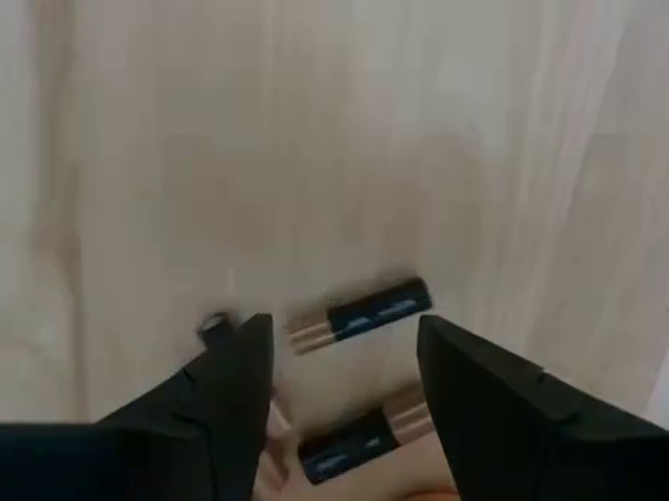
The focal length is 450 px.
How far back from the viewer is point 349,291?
0.14 metres

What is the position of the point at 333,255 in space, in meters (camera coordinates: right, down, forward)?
(0.000, 0.001, 0.133)

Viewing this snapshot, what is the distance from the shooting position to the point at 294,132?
12.2 centimetres

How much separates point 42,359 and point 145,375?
32mm

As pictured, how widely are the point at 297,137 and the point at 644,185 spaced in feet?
0.33

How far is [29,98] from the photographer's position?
0.11 metres

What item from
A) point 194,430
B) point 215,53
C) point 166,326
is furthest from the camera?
point 166,326

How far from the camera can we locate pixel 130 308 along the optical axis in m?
0.13

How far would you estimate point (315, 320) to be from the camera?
0.14 meters

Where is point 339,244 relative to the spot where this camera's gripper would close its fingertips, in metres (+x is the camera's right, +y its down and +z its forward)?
(-0.002, -0.021, 0.023)

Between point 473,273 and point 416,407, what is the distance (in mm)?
48

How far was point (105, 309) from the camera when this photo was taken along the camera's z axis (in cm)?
13.2

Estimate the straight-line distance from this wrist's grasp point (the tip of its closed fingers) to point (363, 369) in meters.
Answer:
0.04

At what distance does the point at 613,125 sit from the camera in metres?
0.13

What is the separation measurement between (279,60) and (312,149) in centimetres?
2.4

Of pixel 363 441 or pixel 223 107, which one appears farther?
pixel 363 441

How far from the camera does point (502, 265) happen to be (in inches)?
5.47

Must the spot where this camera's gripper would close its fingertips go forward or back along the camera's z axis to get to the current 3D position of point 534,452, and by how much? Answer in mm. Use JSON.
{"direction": "back", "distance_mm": 46}

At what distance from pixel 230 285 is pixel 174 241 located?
21 millimetres

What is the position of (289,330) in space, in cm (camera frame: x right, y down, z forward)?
(-1.4, 2.5, 13.9)

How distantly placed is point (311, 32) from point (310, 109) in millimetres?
19

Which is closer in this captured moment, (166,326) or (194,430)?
(194,430)

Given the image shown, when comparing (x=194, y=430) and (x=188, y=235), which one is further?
(x=188, y=235)

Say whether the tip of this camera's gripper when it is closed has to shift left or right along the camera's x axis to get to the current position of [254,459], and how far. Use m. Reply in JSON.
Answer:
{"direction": "left", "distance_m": 0.018}

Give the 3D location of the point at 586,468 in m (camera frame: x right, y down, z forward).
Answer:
(0.029, 0.026, 0.054)

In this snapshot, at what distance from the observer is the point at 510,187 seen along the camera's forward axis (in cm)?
13.2

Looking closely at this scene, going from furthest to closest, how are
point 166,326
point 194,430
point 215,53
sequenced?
point 166,326, point 215,53, point 194,430
